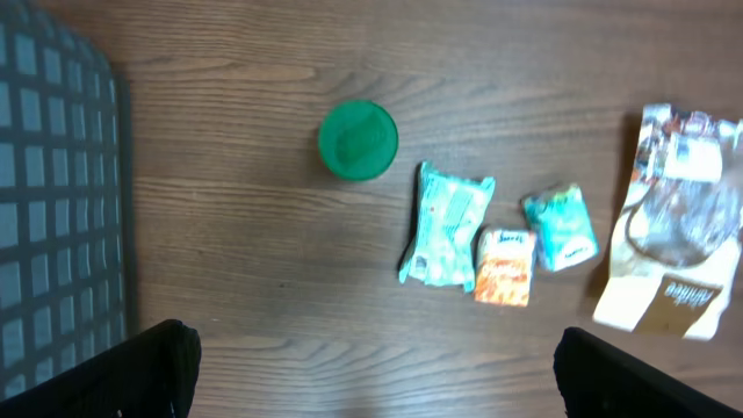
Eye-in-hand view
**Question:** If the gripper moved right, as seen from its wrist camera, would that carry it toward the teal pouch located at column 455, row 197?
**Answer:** yes

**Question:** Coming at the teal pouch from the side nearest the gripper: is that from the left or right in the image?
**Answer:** left

